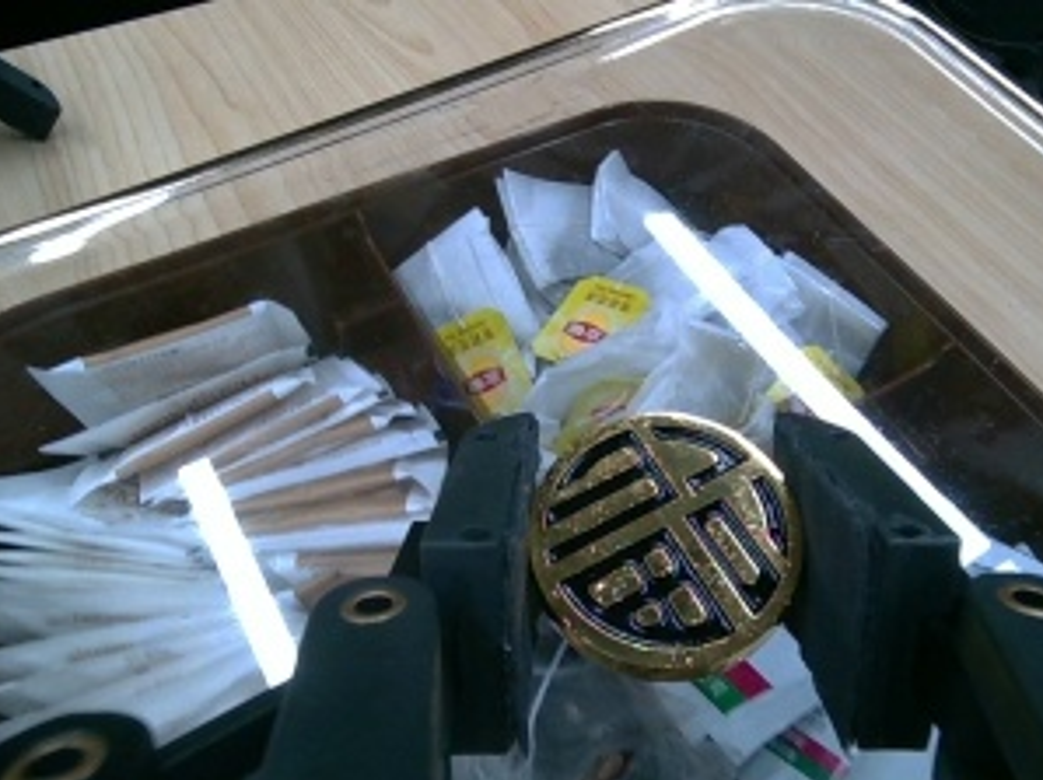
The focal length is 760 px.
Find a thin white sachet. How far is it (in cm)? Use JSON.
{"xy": [103, 383], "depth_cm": 20.3}
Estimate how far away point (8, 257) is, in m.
0.28
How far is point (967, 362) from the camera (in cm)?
20.9
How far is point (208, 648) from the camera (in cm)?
16.0
